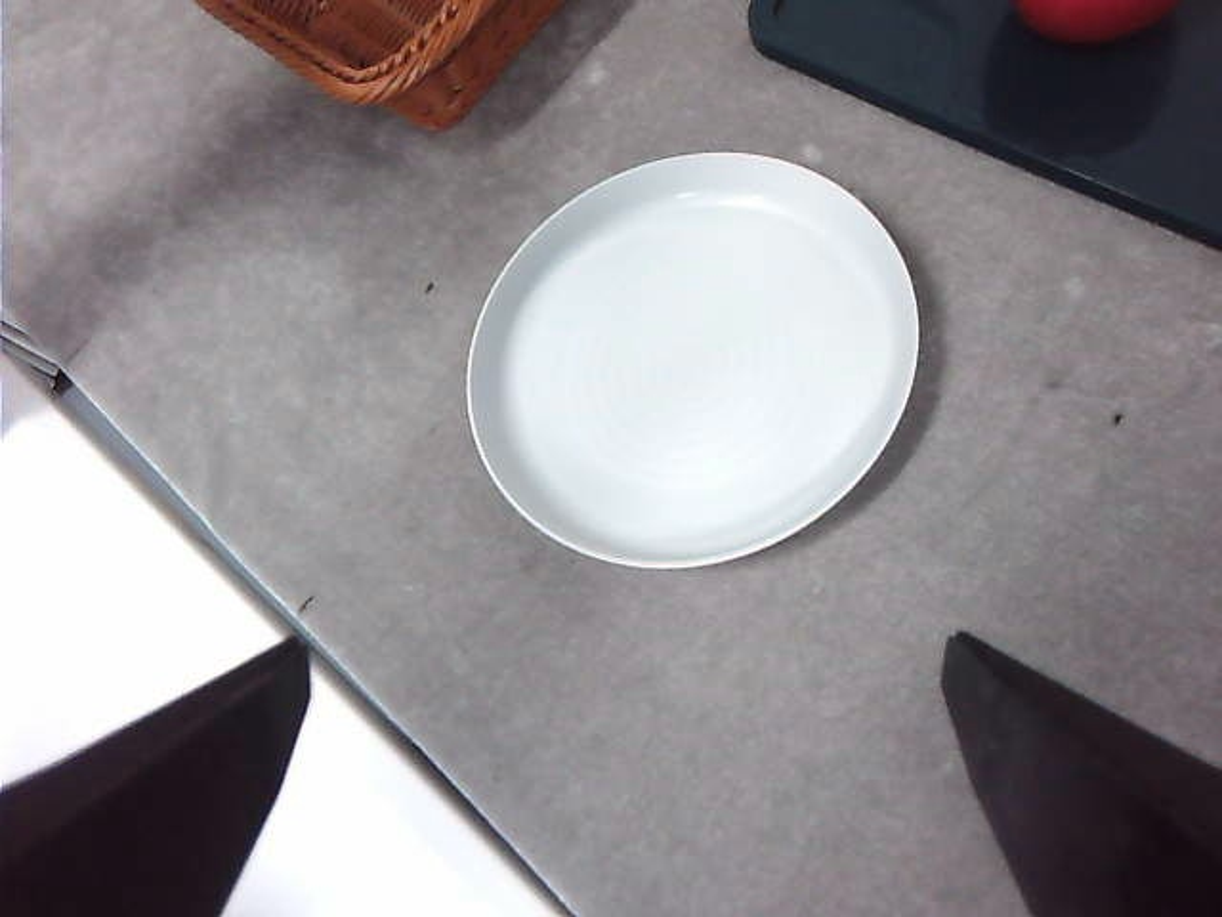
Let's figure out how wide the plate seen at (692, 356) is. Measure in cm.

Just about 18.6 cm.

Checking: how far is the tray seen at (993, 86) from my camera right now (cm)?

Looks like 36.7 cm.

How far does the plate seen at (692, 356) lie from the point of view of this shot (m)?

About 0.363 m.

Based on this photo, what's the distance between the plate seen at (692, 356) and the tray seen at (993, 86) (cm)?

About 17.2 cm, straight-line.

